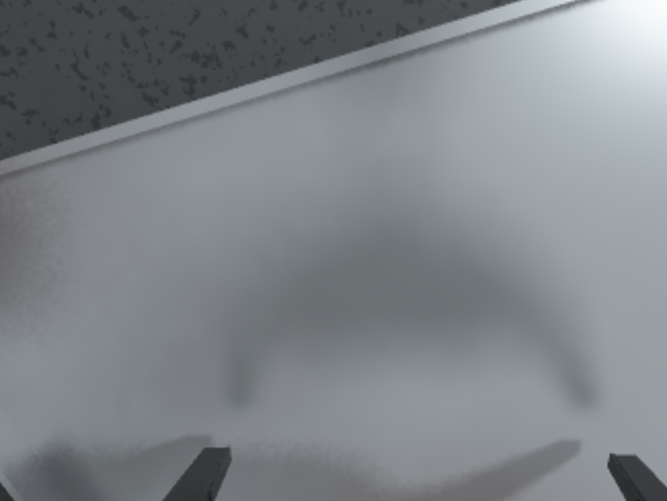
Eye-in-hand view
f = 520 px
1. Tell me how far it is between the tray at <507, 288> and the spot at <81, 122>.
Looks like 11.4 cm.
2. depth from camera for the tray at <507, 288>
The tray at <507, 288> sits about 13.7 cm away.
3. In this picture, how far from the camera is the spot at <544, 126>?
Roughly 12.3 cm from the viewpoint.
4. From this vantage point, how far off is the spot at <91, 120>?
The spot at <91, 120> sits about 13.6 cm away.
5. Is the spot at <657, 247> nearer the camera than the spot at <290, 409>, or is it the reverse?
The nearer one is the spot at <657, 247>.
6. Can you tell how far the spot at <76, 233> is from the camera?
Depth: 14.2 cm.
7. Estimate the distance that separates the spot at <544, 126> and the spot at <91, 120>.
About 10.8 cm.
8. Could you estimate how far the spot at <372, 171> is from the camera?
That's 13.0 cm.
